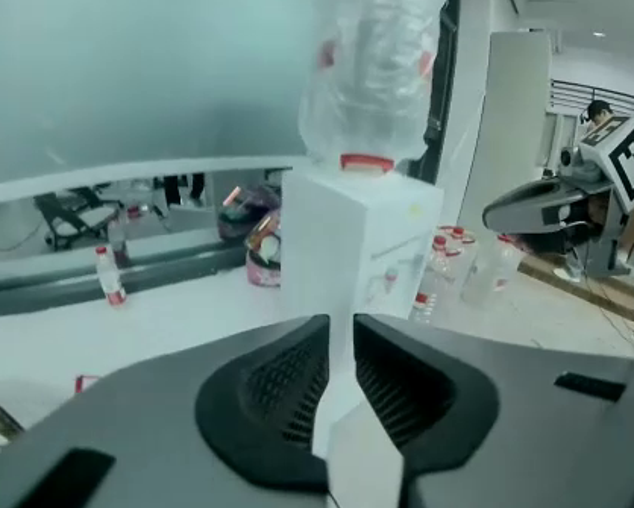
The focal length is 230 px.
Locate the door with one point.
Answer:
(366, 473)

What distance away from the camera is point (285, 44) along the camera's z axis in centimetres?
64.2

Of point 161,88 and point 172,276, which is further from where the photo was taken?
point 172,276

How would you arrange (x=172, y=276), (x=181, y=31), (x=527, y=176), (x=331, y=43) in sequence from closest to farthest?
(x=331, y=43)
(x=181, y=31)
(x=172, y=276)
(x=527, y=176)

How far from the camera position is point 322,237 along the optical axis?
17.37 inches

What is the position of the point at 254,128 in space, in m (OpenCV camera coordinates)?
(-0.244, -0.459, 0.756)

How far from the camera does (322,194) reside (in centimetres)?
40.4

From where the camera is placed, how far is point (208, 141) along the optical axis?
69.2 cm

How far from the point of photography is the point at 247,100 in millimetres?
691

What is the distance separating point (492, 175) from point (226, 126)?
1577mm

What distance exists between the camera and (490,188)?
48.81 inches

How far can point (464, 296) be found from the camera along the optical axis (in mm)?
1359

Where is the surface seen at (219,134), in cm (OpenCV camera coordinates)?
(-35.1, -40.4, 69.9)

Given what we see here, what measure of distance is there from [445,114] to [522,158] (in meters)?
0.624

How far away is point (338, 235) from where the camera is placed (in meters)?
0.409

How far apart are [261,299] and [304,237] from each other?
1.331ft

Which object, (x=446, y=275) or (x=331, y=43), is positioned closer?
(x=331, y=43)

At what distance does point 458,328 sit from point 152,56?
1785 millimetres
